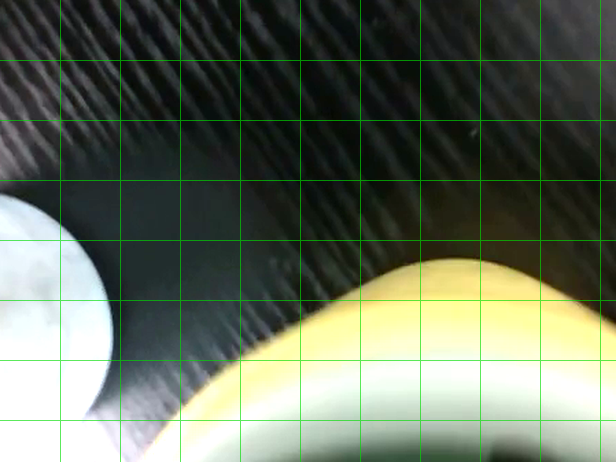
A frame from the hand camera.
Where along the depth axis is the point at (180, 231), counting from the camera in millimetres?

189 millimeters.

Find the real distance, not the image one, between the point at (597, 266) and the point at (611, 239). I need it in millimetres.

6 millimeters.

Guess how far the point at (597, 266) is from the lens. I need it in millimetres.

174 millimeters.

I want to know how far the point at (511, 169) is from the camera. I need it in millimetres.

176 millimeters.

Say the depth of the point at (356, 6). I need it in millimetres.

178 millimeters.

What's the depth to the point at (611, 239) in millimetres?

173 millimeters.

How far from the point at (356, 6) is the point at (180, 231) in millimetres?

63 millimeters.

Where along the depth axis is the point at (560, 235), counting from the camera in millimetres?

175 millimeters.

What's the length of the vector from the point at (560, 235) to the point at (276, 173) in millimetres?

62 millimeters.

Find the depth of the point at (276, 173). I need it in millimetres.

184 millimeters.

